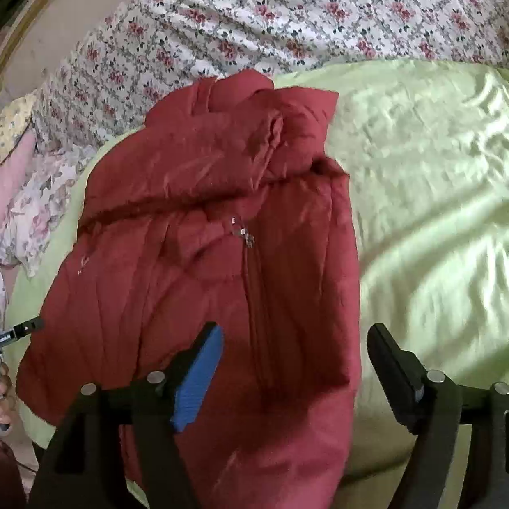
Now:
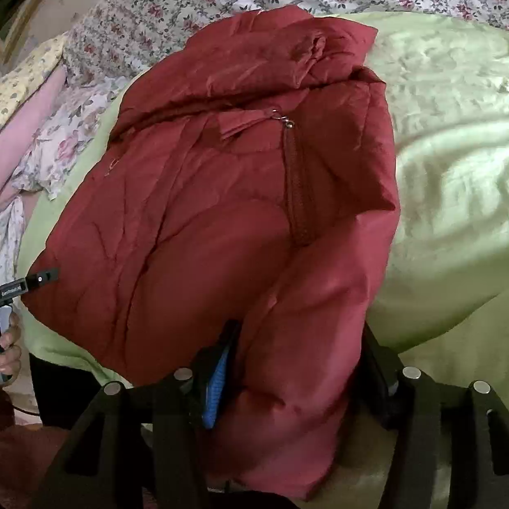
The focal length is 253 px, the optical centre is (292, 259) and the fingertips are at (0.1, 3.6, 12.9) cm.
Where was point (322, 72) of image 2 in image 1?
[281, 166]
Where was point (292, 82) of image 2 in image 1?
[249, 187]
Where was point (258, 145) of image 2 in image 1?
[220, 272]
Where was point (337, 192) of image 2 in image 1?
[301, 348]
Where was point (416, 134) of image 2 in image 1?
[384, 240]
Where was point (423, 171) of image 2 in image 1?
[390, 292]
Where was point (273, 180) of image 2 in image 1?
[238, 325]
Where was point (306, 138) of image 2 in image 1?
[268, 262]
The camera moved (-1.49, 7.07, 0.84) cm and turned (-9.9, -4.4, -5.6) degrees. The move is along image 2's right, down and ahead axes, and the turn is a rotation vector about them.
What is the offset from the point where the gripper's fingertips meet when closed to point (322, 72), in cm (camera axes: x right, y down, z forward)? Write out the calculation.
In image 1: (281, 166)
Lens distortion: too large to triangulate
Estimated depth ≈ 22.6 cm
Right of the camera ≈ 3.4 cm
Down from the camera ≈ -21.0 cm
From the fingertips = (right, down, depth) - fingertips = (3.4, -21.0, 22.6) - (0.1, 3.6, 12.9) = (3.3, -24.6, 9.7) cm
Would the fingertips close on that exact spot? no
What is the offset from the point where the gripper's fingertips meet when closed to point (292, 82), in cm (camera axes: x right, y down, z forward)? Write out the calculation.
In image 1: (249, 187)
Lens distortion: too large to triangulate
Estimated depth ≈ 22.5 cm
Right of the camera ≈ 0.0 cm
Down from the camera ≈ -19.1 cm
From the fingertips = (right, down, depth) - fingertips = (0.0, -19.1, 22.5) - (0.1, 3.6, 12.9) = (-0.1, -22.7, 9.6) cm
Would the fingertips close on that exact spot? no
